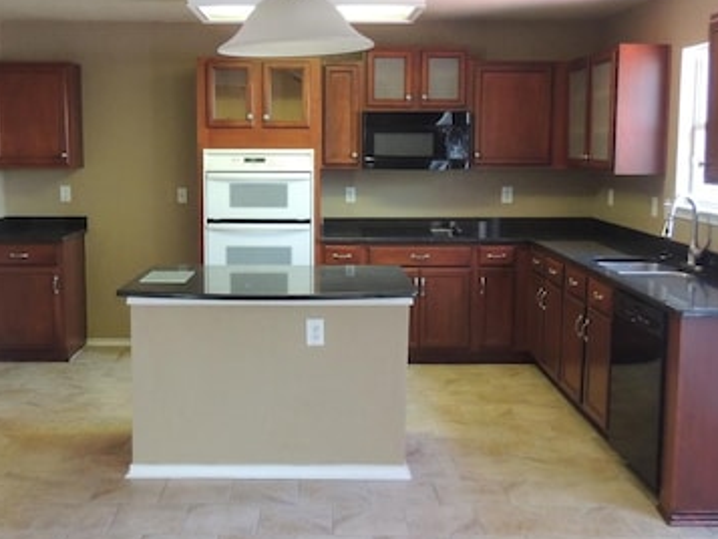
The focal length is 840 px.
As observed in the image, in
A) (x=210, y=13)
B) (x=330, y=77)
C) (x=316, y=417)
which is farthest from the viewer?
(x=330, y=77)

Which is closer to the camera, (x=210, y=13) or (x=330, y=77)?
(x=210, y=13)

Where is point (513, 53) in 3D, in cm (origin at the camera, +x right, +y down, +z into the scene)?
(110, -155, 603)

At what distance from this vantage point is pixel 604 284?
13.7 ft

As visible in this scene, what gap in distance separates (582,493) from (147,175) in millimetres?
3799

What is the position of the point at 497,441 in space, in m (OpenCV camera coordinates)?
(0.69, 0.86, 4.29)

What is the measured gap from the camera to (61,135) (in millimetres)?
5674

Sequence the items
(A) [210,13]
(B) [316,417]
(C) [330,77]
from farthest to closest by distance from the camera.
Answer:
(C) [330,77]
(A) [210,13]
(B) [316,417]

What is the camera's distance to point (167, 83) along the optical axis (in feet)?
19.5

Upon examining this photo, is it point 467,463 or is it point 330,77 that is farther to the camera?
point 330,77

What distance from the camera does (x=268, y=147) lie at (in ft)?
18.0

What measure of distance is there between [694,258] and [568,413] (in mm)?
1092

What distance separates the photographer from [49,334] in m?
5.58

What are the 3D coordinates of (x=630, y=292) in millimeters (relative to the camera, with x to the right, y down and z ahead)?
(1204, 101, 3808)

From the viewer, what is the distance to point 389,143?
572 cm

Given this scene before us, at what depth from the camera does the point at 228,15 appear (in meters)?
4.74

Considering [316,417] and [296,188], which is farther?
[296,188]

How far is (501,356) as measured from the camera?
5.81m

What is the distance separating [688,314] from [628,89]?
1.92 m

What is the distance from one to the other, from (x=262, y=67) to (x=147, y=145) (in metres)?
1.13

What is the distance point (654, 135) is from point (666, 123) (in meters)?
0.09

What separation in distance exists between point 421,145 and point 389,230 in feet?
2.20

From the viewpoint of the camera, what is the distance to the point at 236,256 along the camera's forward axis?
18.0 feet
